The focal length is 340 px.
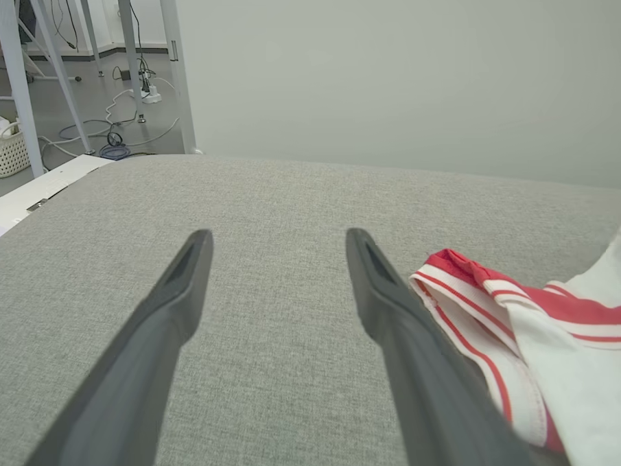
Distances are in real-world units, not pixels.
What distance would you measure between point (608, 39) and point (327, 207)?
0.53 metres

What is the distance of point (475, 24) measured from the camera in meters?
0.51

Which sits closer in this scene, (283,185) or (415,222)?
(415,222)

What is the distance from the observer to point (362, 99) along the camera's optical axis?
60.0cm

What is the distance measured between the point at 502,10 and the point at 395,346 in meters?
0.61

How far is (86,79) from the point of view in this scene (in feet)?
6.50

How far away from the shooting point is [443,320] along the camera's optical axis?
229mm

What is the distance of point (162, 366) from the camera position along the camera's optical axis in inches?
2.61

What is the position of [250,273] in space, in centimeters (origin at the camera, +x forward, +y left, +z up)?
(25.1, 4.5, -3.0)

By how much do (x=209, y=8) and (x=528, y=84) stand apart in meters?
0.54

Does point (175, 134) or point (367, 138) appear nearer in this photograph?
point (367, 138)

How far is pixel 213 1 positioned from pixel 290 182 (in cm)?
38.9

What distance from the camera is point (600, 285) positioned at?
26.3 cm

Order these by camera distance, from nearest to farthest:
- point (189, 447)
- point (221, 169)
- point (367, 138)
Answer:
point (189, 447) → point (221, 169) → point (367, 138)

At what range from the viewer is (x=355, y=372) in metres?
0.20

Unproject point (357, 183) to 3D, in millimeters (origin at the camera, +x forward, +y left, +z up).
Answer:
(372, -50, 54)

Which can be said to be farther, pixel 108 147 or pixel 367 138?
pixel 108 147

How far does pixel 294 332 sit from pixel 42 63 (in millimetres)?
2948

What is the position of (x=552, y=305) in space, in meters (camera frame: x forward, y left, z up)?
(0.227, -0.149, -0.045)

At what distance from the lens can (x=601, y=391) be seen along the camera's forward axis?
0.19m

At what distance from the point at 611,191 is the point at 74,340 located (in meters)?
0.54

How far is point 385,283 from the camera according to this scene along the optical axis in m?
0.09

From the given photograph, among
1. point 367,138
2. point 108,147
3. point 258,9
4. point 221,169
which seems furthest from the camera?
point 108,147
